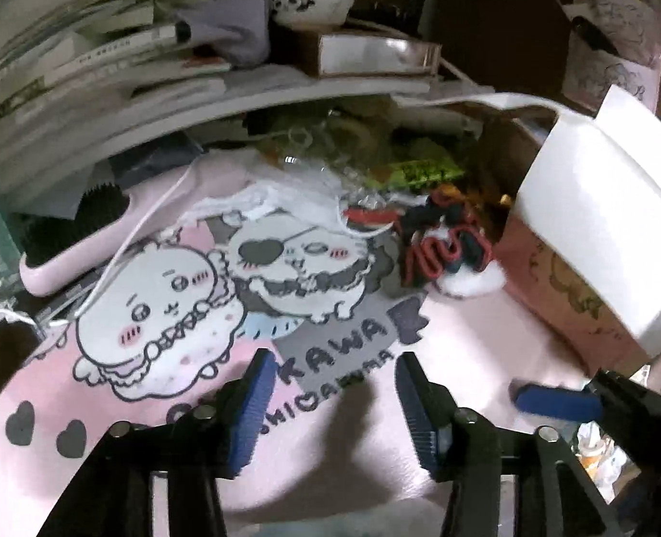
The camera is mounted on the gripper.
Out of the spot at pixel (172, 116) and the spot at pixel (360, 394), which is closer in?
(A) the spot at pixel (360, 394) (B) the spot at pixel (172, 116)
A
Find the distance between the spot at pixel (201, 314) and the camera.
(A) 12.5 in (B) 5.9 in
B
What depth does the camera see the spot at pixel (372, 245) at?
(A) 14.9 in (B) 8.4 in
B
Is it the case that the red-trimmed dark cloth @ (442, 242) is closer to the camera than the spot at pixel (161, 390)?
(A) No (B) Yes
A
